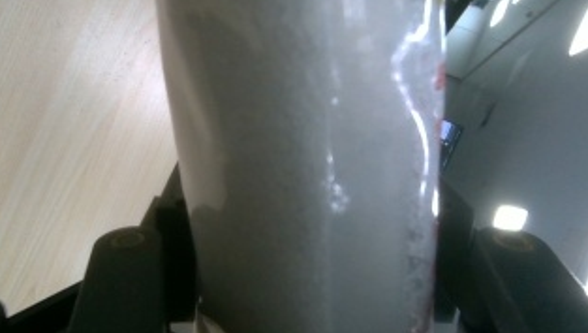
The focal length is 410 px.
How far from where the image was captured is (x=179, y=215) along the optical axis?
80 mm

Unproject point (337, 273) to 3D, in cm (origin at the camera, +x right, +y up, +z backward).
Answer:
(0.7, -1.7, -6.6)

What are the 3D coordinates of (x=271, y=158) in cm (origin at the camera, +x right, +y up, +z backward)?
(-0.3, 0.1, -6.0)

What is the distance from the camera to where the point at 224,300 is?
70 millimetres

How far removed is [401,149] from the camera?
64 millimetres

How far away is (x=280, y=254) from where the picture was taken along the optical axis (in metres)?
0.064

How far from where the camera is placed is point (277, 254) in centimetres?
6.4

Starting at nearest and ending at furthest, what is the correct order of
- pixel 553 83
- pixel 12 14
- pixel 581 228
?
pixel 12 14 → pixel 581 228 → pixel 553 83

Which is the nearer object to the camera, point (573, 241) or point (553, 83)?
point (573, 241)

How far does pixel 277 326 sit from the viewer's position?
0.068 m

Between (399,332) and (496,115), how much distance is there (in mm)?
3923

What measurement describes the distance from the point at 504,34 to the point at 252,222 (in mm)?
3961

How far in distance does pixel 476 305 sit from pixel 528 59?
403.1cm

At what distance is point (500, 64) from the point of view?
11.509 ft

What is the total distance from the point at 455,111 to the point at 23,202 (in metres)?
3.705

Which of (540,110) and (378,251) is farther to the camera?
(540,110)

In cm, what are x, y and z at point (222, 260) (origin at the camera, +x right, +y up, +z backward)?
(-1.2, -1.6, -6.8)

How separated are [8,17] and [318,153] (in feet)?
0.591

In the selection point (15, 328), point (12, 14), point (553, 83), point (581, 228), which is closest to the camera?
point (15, 328)

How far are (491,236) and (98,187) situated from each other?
0.957ft

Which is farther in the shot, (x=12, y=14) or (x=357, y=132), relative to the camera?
(x=12, y=14)

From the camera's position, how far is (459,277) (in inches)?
3.04

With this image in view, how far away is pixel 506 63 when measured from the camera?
3.501 m
